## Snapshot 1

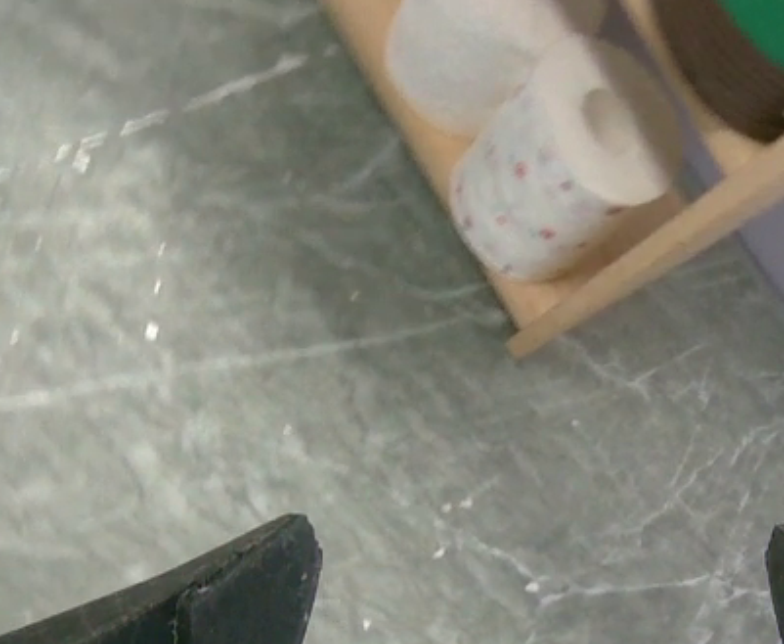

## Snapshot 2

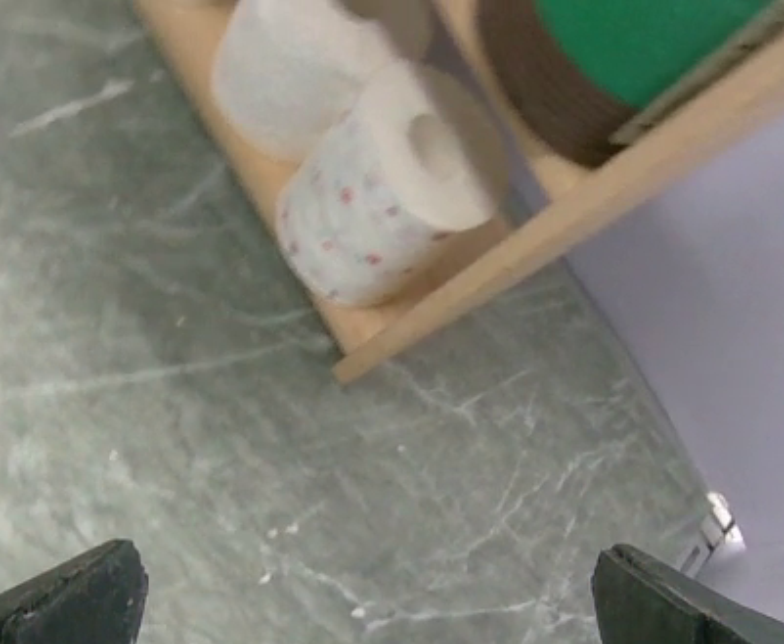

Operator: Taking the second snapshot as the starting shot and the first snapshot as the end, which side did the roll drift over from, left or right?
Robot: Left.
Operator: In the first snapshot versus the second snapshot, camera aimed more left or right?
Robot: Left.
